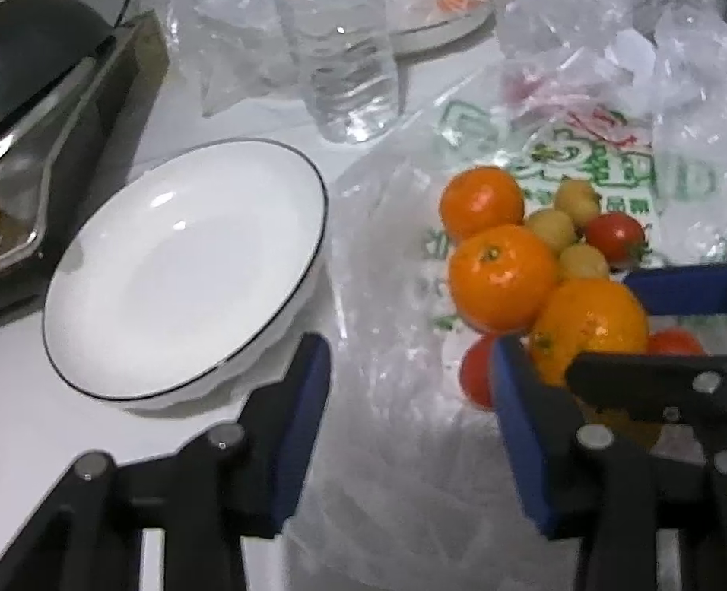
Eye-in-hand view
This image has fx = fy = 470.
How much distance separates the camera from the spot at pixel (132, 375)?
The spot at pixel (132, 375) sits about 20.8 cm away.
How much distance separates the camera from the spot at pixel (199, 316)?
The spot at pixel (199, 316) sits about 22.7 cm away.
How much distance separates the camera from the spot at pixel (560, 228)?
The spot at pixel (560, 228) sits about 18.9 cm away.
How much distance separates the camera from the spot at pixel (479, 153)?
The spot at pixel (479, 153) sits about 24.2 cm away.
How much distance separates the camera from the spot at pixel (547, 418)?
The spot at pixel (547, 418) sits about 8.5 cm away.
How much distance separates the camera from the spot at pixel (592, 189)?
The spot at pixel (592, 189) sits about 19.8 cm away.
